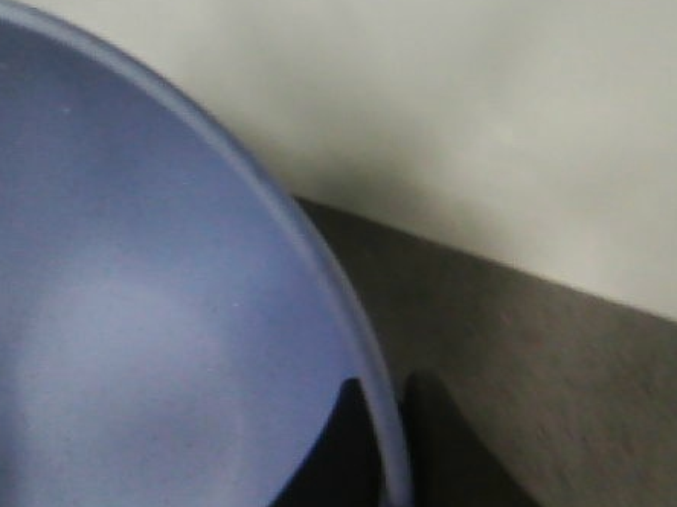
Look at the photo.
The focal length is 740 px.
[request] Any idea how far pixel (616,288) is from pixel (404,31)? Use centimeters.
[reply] The real-world distance between pixel (616,288) and pixel (404,31) is approximately 19.7 centimeters.
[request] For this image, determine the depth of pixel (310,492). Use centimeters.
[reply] From where the picture was taken, pixel (310,492) is about 8.2 centimeters away.
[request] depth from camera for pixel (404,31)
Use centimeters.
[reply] Pixel (404,31) has a depth from the camera of 33.1 centimeters.
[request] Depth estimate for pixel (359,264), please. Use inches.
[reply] From the viewpoint of this photo, pixel (359,264) is 17.5 inches away.
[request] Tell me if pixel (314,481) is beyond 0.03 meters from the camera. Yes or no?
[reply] Yes.
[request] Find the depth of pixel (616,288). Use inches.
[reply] From where the picture was taken, pixel (616,288) is about 16.5 inches away.
